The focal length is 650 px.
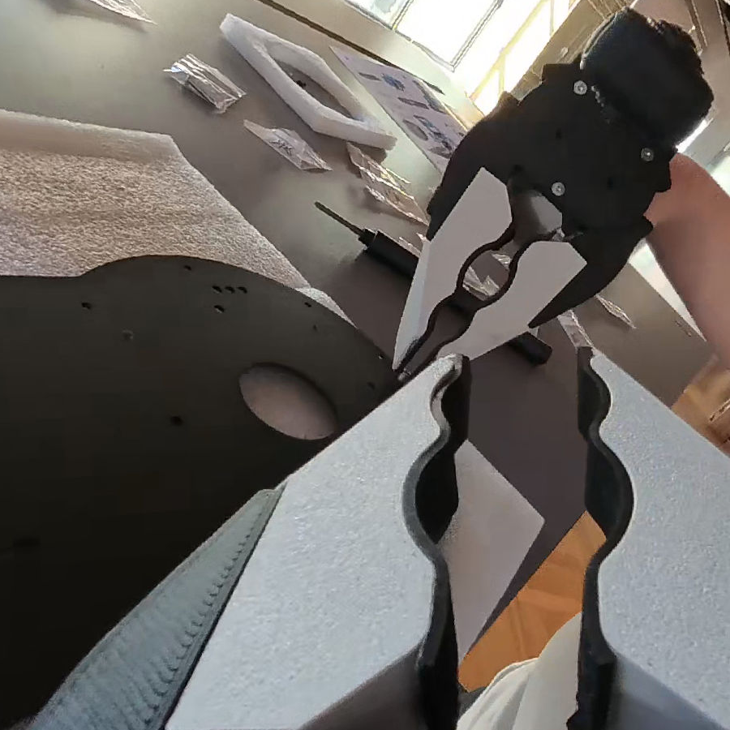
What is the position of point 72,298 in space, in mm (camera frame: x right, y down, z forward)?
(-91, -20, 251)

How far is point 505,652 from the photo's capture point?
171.8 cm

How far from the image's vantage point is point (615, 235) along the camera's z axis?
0.29m

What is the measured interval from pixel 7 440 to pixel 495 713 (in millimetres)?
310

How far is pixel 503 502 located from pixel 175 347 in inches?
6.26

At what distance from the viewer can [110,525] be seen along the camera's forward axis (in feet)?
0.63

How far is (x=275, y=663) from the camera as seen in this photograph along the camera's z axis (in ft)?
0.24

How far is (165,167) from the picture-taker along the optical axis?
363mm

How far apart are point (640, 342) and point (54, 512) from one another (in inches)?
26.13

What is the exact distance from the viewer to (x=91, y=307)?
25.3cm

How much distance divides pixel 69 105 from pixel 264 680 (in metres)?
0.35

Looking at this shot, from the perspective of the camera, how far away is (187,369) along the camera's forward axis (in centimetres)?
25.4

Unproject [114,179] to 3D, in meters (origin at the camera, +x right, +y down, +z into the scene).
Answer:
(-0.101, -0.078, 0.329)

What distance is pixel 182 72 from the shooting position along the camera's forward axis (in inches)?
18.38

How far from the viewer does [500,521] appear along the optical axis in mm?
297

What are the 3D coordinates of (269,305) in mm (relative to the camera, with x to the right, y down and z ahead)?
(-37, -25, 312)
